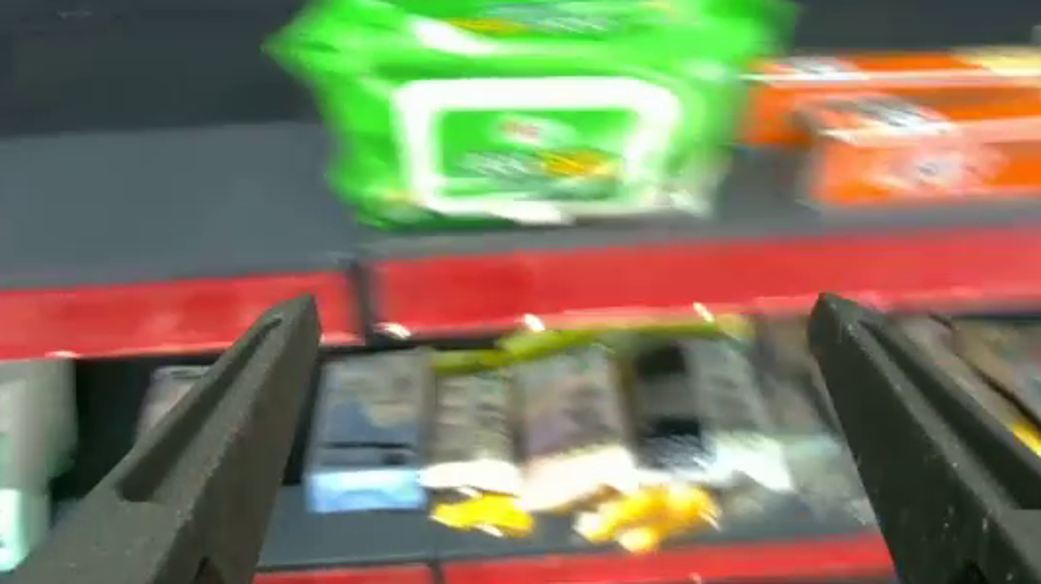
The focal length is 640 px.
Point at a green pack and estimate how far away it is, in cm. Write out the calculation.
Pixel: (528, 104)
Edge pixels: (325, 112), (742, 99)
Apparent span = sqrt((742 - 325)**2 + (112 - 99)**2) = 417 px
Real span ~ 18.9 cm
Distance = focal length * real span / apparent span = 640 * 18.9 / 417 = 29.0 cm
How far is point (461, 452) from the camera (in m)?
0.693
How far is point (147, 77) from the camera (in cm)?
46.8
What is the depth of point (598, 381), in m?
0.714
